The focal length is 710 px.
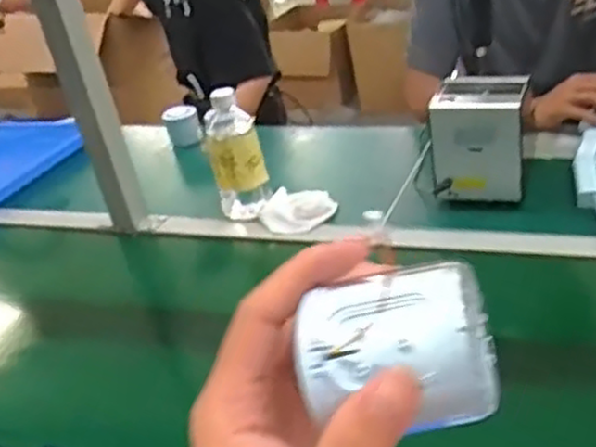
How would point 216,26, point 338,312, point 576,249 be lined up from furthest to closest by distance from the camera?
point 216,26 > point 576,249 > point 338,312

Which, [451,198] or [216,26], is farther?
[216,26]

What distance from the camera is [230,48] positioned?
174.5 cm

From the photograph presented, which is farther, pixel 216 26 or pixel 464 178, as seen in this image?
pixel 216 26

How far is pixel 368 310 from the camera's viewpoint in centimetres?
23.7

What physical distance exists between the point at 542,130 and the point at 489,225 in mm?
243

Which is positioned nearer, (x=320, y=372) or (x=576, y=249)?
(x=320, y=372)

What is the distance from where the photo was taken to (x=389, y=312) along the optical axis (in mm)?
234

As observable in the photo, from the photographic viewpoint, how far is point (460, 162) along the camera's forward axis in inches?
38.01

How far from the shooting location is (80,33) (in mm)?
980

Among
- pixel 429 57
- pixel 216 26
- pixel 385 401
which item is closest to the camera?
pixel 385 401

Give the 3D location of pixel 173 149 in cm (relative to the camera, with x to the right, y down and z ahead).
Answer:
(-22.2, -13.4, 137.8)

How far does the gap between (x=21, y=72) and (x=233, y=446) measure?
222.5 cm

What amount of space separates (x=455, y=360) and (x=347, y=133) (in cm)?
119.6

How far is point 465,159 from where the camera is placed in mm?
956

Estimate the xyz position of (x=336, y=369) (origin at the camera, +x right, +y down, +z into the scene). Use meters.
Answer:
(0.013, 0.048, 0.233)

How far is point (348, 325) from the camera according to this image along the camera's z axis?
9.32 inches

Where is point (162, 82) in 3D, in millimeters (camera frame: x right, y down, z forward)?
(-393, -420, 2251)

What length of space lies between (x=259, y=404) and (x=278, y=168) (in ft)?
3.793

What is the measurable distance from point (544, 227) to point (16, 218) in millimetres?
824

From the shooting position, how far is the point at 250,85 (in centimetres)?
166.2

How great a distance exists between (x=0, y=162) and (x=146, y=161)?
1.075 ft

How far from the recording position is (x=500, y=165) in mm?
944
